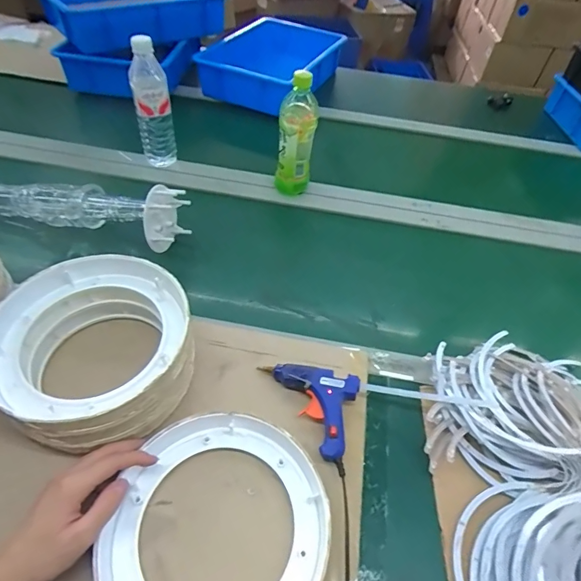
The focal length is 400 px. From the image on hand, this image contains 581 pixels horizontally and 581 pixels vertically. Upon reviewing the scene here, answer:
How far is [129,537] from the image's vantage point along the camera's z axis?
0.40 metres

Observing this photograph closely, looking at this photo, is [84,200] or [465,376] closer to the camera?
[465,376]

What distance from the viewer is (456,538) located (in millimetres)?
410

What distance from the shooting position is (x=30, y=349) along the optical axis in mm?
481

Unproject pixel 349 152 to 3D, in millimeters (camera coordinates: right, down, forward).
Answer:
(190, -446, 1285)

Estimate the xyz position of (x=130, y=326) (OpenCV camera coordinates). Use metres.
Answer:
(-0.229, 0.052, 0.571)

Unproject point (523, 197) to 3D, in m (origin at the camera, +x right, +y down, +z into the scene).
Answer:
(0.868, -0.347, 1.484)

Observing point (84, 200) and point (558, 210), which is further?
point (558, 210)

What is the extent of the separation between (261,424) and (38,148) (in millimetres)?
811

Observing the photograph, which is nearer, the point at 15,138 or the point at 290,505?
the point at 290,505

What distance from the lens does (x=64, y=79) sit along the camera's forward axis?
1.06 meters

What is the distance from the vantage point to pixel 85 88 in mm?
1078

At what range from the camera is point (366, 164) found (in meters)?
1.36

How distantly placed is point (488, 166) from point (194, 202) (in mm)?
1227

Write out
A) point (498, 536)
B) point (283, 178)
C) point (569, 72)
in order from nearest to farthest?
point (498, 536)
point (283, 178)
point (569, 72)

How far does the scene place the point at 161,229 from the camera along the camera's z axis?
25.34 inches

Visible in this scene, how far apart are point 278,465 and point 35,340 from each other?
0.33 m

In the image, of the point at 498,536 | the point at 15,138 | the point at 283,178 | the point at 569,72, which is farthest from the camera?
the point at 569,72

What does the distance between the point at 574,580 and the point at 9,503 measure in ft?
1.81

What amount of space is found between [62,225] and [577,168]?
1511mm

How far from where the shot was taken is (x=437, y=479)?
0.45m

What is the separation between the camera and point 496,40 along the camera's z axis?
228.1 centimetres

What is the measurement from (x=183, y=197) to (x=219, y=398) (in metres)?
0.34
